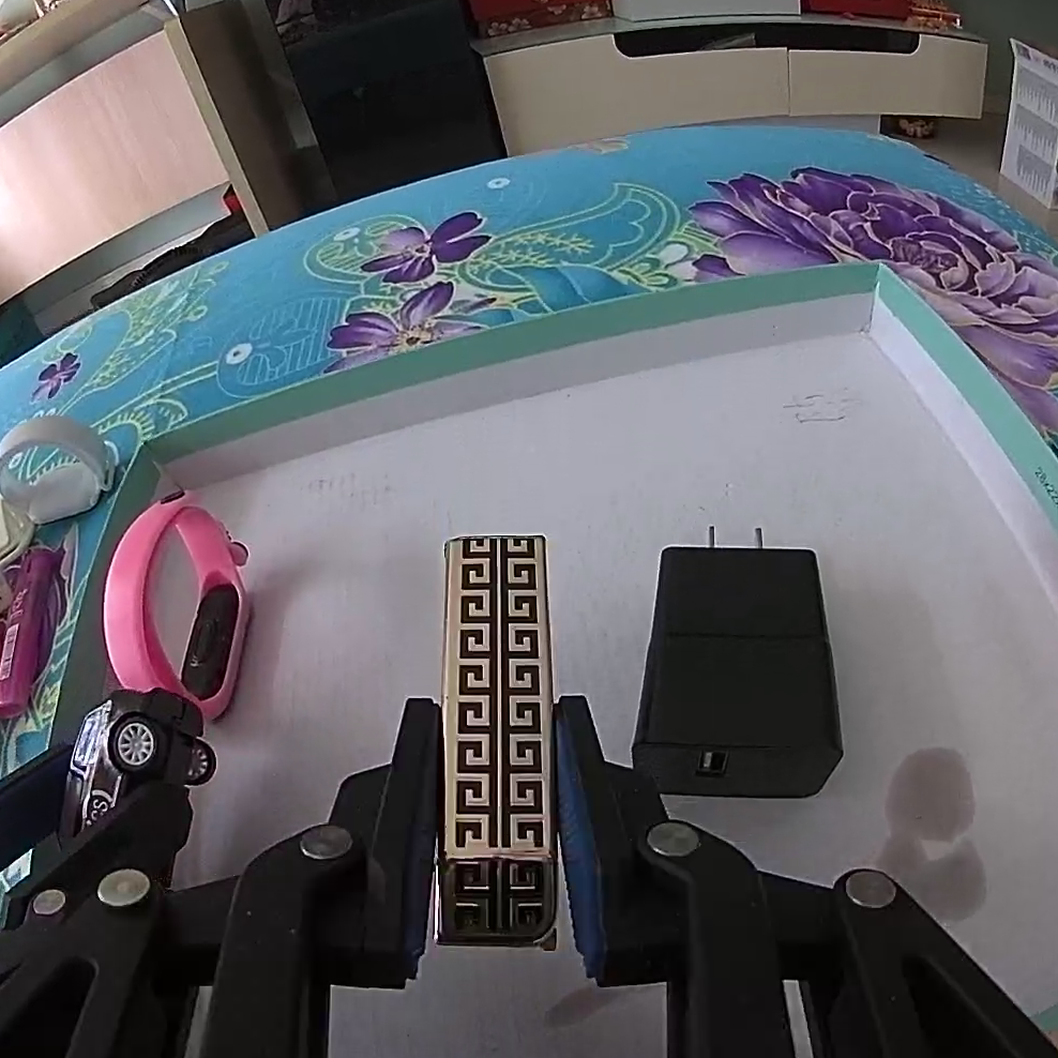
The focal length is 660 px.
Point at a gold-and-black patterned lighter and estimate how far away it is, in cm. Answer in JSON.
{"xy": [499, 761], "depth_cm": 10.7}
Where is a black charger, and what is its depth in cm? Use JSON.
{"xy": [737, 699], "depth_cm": 12.1}
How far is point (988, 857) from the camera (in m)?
0.106
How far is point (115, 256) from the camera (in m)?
1.384
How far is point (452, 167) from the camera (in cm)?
111.0
